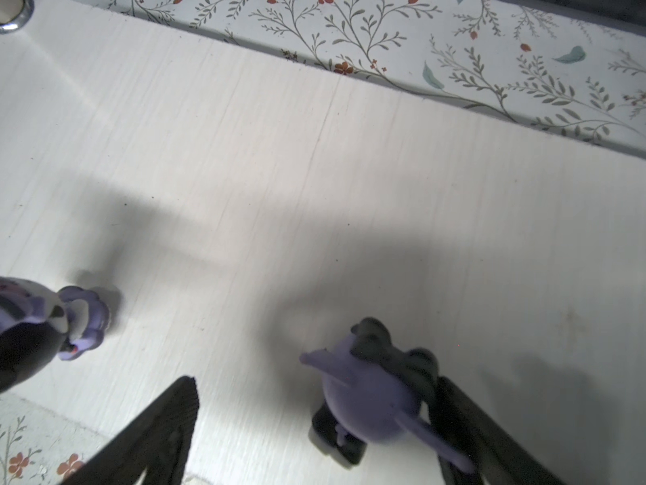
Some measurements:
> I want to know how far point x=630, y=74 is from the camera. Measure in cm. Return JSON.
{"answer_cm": 22.8}
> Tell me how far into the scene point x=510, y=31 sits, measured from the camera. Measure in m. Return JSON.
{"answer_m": 0.235}
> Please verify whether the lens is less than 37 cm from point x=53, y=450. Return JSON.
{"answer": true}
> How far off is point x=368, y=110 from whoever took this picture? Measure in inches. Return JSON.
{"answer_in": 5.8}
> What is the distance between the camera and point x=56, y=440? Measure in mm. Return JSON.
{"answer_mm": 176}
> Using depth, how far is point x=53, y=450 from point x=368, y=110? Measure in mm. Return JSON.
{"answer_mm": 282}
